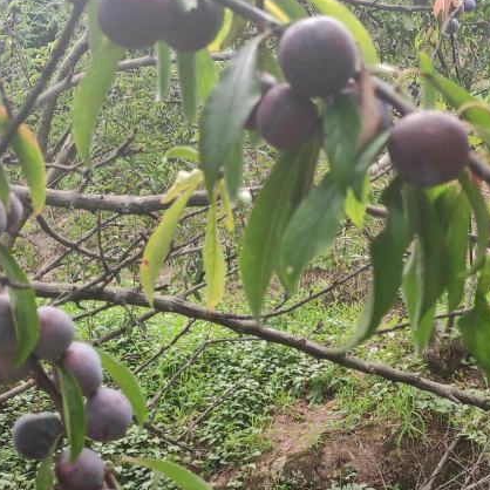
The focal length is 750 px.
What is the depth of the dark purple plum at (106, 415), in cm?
76.5
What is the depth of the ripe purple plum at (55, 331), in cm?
70.7
